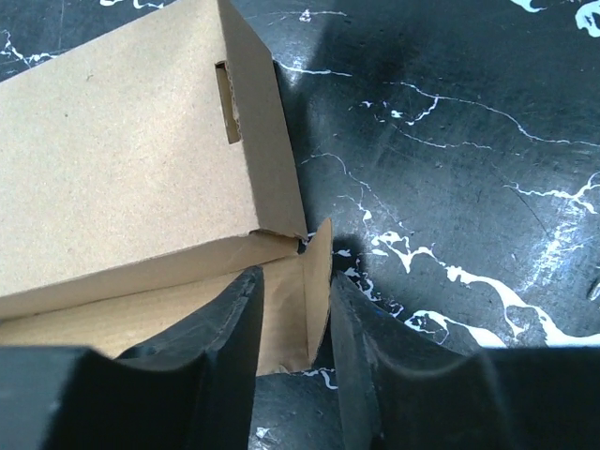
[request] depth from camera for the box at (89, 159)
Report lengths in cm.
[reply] 15.1 centimetres.
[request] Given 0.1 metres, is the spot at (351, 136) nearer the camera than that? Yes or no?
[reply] No.
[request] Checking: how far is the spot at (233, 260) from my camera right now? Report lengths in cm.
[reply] 15.8 centimetres.
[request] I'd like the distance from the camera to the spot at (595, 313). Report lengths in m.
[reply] 0.140 metres.
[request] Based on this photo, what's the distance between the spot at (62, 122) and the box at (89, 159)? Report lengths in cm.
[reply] 2.2 centimetres.
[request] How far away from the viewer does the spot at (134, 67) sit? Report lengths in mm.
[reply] 149 millimetres.
